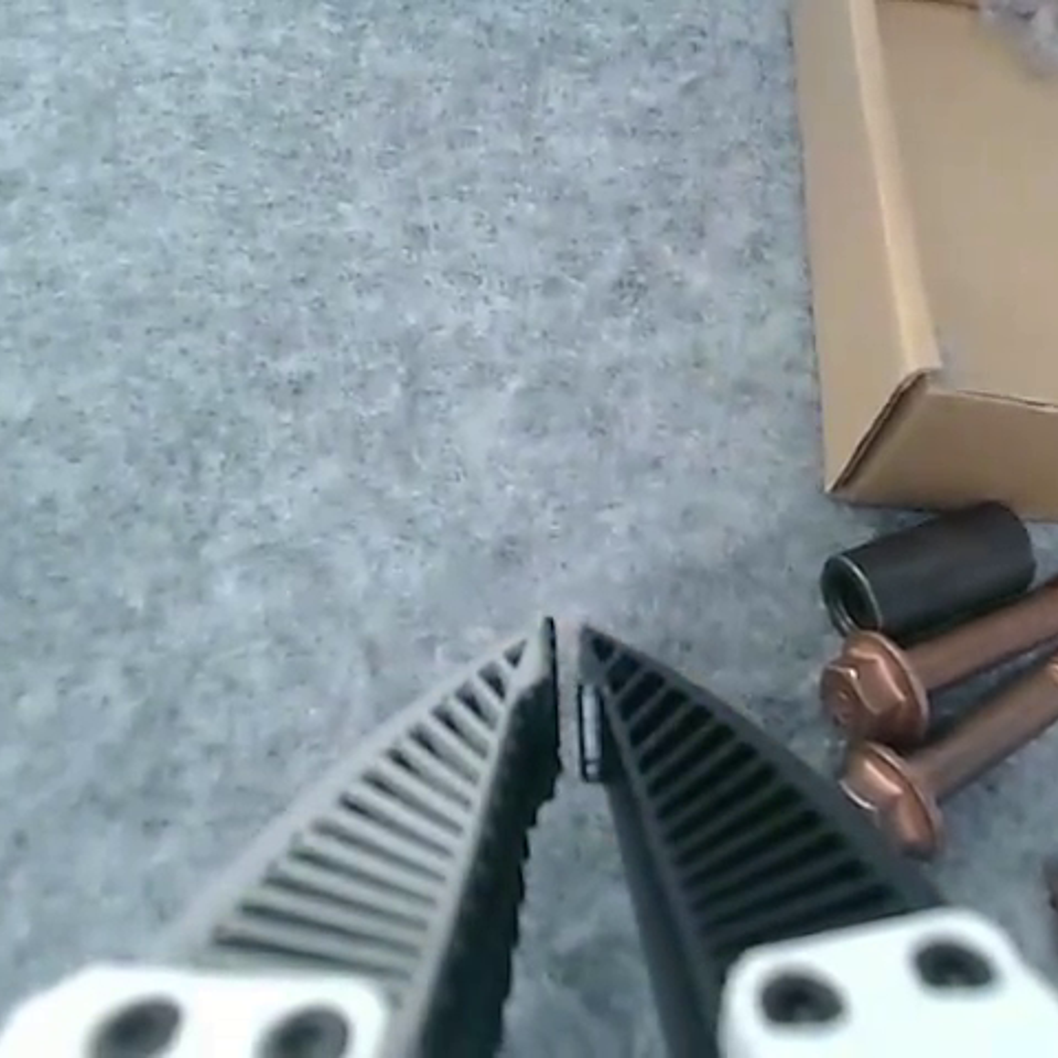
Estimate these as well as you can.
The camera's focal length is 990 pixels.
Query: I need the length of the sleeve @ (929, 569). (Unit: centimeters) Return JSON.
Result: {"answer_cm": 3.9}
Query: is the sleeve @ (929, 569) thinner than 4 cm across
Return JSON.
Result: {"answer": true}
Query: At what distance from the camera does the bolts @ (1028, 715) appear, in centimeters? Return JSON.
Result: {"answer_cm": 16.9}
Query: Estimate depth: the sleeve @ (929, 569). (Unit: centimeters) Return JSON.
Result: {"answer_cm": 17.1}
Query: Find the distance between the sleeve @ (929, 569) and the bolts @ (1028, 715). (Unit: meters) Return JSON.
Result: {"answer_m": 0.029}
